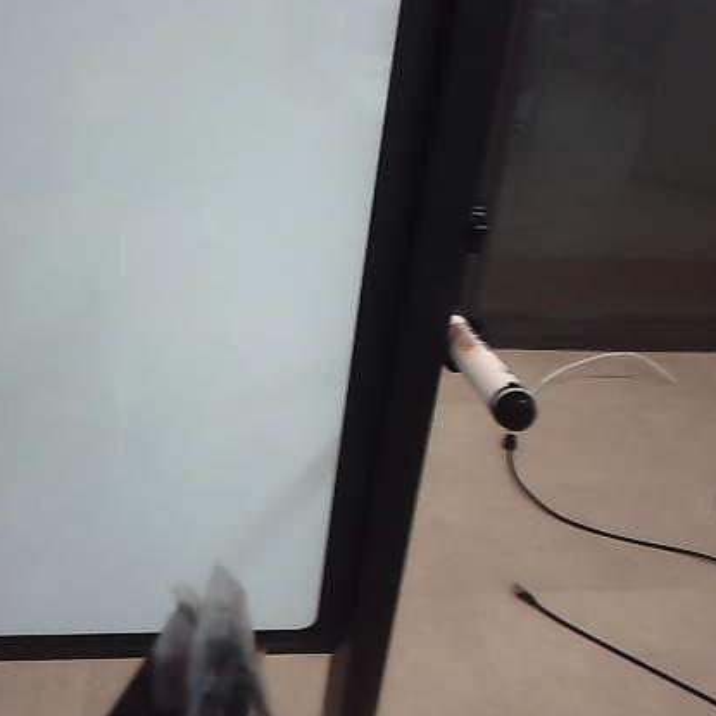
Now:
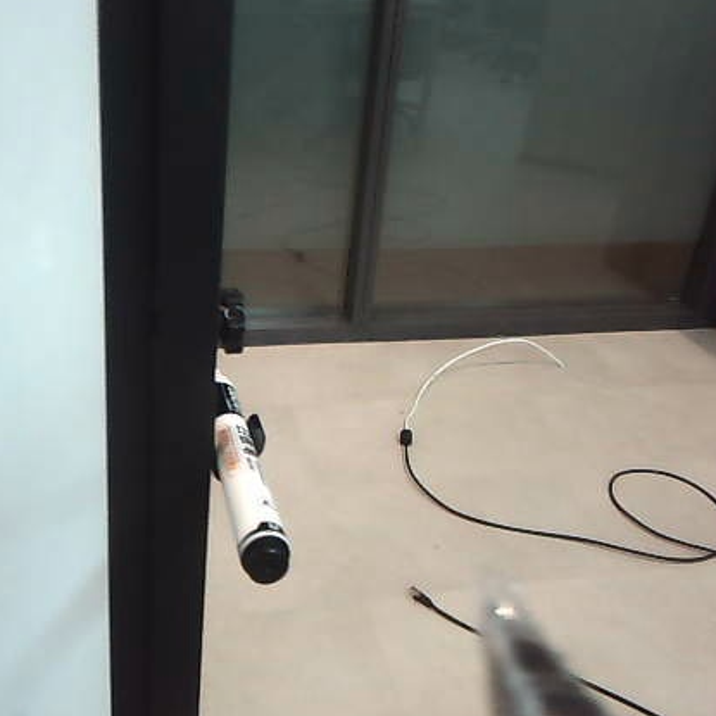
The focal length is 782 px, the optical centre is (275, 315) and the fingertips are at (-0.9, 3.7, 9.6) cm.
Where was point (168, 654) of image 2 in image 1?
[377, 529]
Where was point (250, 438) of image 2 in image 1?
[477, 333]
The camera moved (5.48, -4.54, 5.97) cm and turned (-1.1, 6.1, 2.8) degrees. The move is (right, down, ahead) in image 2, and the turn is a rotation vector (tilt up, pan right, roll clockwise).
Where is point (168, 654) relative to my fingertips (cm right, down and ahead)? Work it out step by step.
In image 1: (377, 529)
Lens distortion: small
Corrected for the turn = (377, 529) rotated by (1.1, -6.1, -2.8) degrees = (303, 508)
Shift in y = 508 − 654 = -146 px
Pixels from centre = 508 − 315 = 193 px
Depth = (focal length × move down − pixels from centre × move ahead) ÷ shift = (782 × (-4.54) − 193 × 5.97) ÷ (-146) = (-3550.28 − 1152.21) ÷ (-146) = -4702.49 ÷ (-146) = 32.2 cm
Right of the camera = (x − centre x) × depth ÷ focal length = (168 − 275) × 32.2 ÷ 782 = -4.4 cm
Down from the camera = (y − centre y) × depth ÷ focal length = (654 − 315) × 32.2 ÷ 782 = 14.0 cm
From the fingertips = (right, down, depth) − fingertips = (-4.4, 14.0, 32.2) − (-0.9, 3.7, 9.6) = (-3.5, 10.3, 22.6) cm
Between the fingers? no
